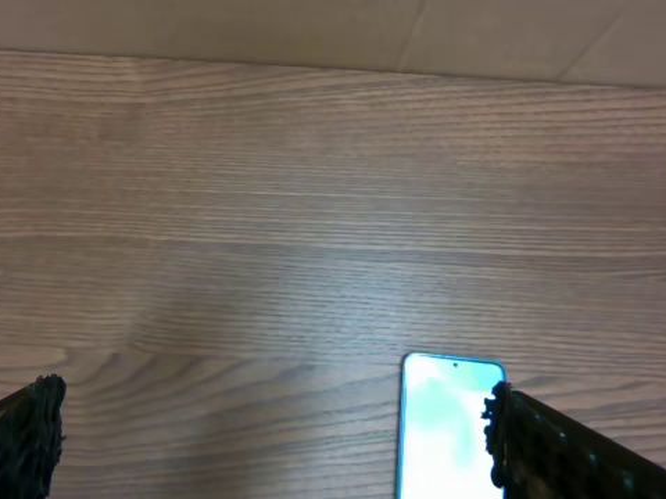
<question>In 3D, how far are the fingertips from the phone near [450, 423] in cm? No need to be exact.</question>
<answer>About 28 centimetres</answer>
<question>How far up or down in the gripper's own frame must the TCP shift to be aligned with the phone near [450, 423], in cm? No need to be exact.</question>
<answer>Down by 18 centimetres</answer>
